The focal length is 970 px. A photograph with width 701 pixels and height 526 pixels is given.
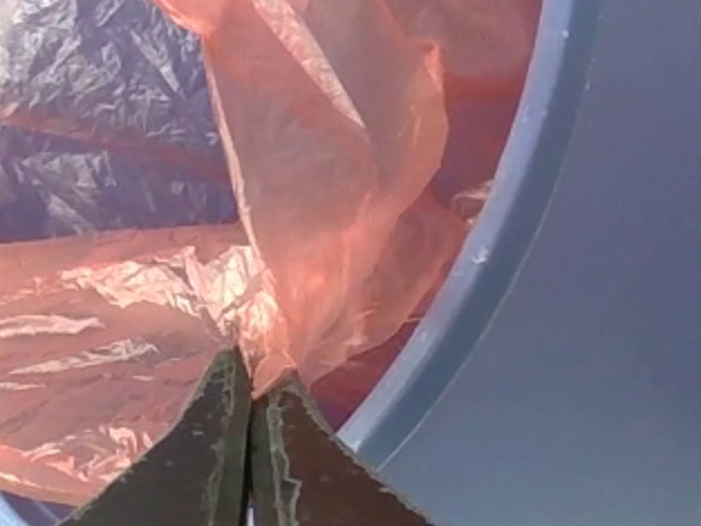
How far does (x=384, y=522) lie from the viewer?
83 millimetres

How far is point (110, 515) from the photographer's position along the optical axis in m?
0.083

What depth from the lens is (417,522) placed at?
0.082 meters

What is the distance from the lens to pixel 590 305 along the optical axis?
214 mm

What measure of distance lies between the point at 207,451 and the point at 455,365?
0.082 meters

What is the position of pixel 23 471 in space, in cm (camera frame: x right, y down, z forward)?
(-5.9, 3.8, 17.1)

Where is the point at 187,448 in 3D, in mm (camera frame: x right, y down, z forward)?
(-17, 19, 100)

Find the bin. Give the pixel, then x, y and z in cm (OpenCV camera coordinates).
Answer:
(693, 283), at (8.2, 0.5, 24.1)

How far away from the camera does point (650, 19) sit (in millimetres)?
215

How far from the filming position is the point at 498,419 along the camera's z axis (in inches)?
8.37

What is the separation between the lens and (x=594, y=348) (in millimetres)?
222

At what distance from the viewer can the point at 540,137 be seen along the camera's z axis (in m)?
0.164
